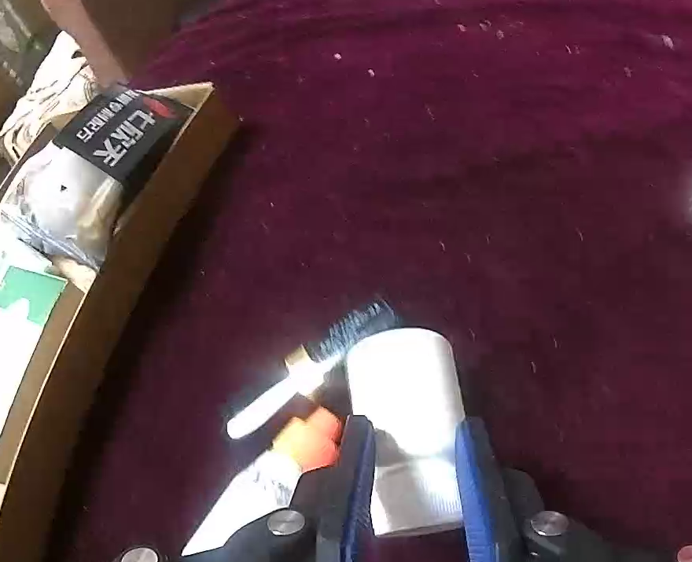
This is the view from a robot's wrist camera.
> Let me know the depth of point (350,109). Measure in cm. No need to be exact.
27 cm.
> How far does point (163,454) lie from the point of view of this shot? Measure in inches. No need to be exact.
7 in.
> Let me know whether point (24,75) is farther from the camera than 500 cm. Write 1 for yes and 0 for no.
0
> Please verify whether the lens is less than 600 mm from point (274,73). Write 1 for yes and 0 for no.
1
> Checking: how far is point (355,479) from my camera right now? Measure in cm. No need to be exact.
9 cm.
